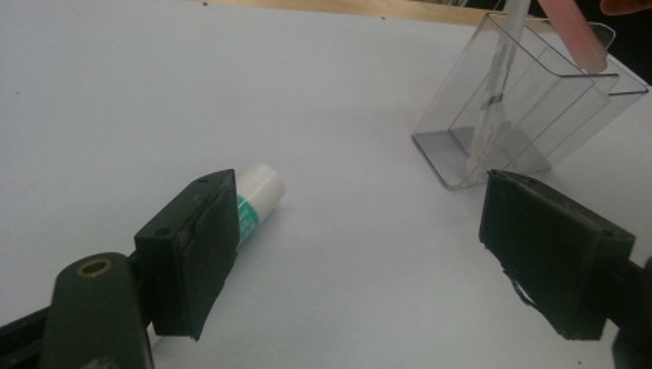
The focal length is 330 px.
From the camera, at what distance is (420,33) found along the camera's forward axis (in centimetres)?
40.0

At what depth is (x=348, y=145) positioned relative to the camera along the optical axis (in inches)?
9.70

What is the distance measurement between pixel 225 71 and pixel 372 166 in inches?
5.46

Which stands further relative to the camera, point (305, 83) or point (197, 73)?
point (305, 83)

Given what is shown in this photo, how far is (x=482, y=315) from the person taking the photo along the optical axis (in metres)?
0.189

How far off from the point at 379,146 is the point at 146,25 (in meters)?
0.215

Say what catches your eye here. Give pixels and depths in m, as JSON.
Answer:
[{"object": "holder", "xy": [531, 116], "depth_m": 0.189}, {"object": "thin white pen", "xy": [492, 99], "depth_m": 0.202}, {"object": "green-and-white glue stick", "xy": [257, 197], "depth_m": 0.171}]

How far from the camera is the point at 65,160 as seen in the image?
0.595 ft

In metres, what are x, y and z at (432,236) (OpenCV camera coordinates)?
(0.069, 0.033, 0.215)

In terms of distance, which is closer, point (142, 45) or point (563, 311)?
point (563, 311)

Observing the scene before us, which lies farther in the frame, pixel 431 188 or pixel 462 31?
pixel 462 31

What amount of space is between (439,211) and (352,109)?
0.107 metres

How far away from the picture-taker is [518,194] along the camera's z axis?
0.084m

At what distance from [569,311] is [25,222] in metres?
0.213

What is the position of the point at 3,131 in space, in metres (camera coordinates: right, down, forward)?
(-0.177, -0.029, 0.183)

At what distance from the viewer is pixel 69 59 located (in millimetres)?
229

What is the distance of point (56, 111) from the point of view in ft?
0.655

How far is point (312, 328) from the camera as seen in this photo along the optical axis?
0.528 ft
